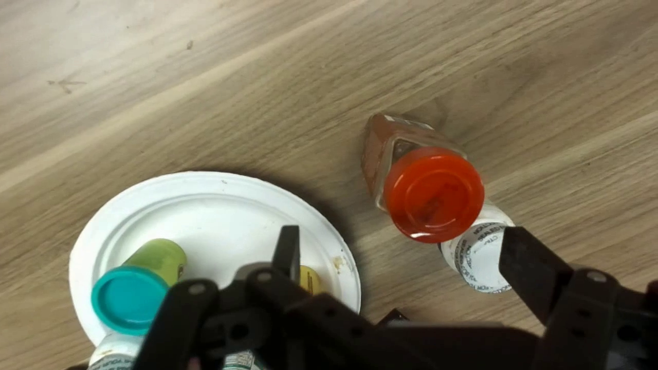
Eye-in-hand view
### How far away from the viewer does the white pill bottle seen at (485, 259) sit in meters?
Around 0.210 m.

### How far away from the viewer does the spot at pixel (545, 234) sit in meters?
Around 0.301 m.

### How far away from the viewer does the spot at pixel (385, 101) sit in meters?
Around 0.260 m.

### How far away from the viewer does the spot at pixel (503, 341) sit in meters?
Around 0.090 m.

### How far away from the viewer does the spot at pixel (262, 89) sit in meters?
Around 0.255 m.

### How far away from the viewer does the spot at pixel (240, 38) sit in meters?
Around 0.243 m.

### Let me know the depth of the spot at pixel (219, 111). Report lengths in meters.
Depth: 0.259 m.

### At what distance from the camera does the spot at pixel (579, 164) appear in meters?
Close to 0.280 m.

